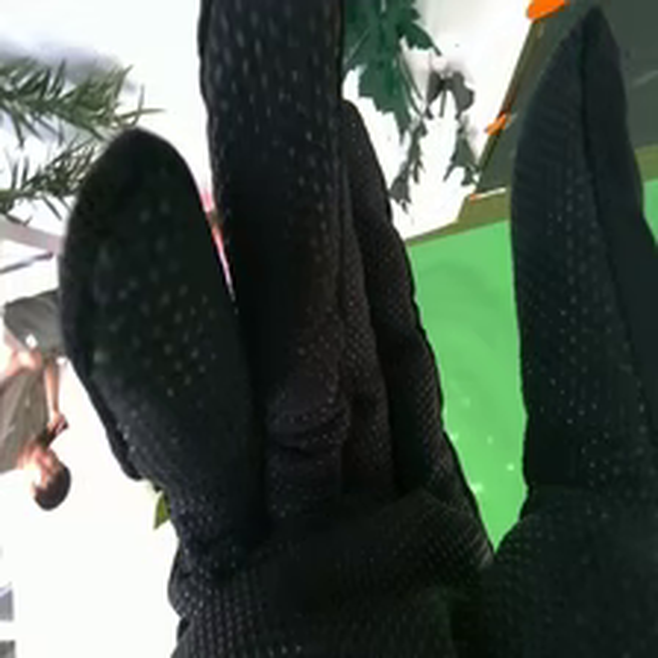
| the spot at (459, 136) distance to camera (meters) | 0.223 |
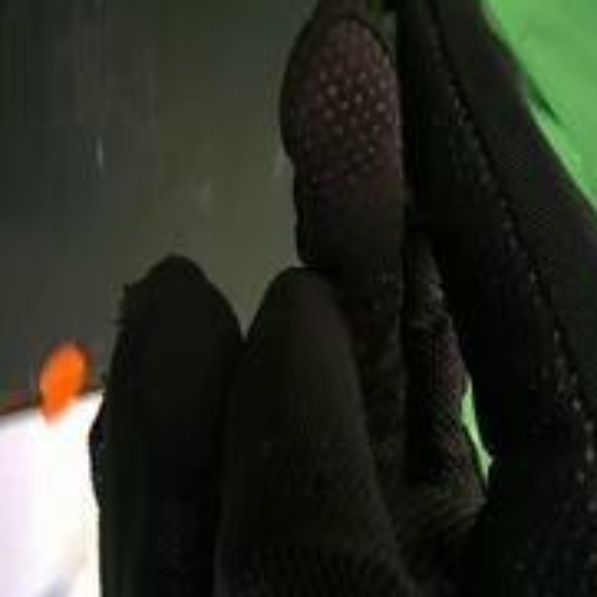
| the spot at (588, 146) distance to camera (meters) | 1.150 |
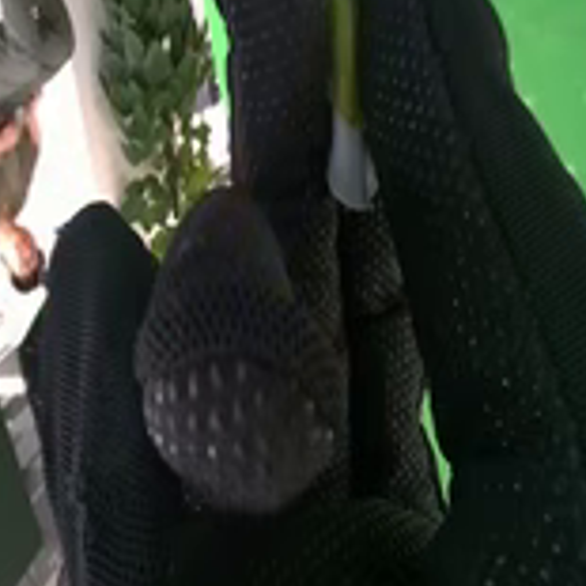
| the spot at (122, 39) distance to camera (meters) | 2.591 |
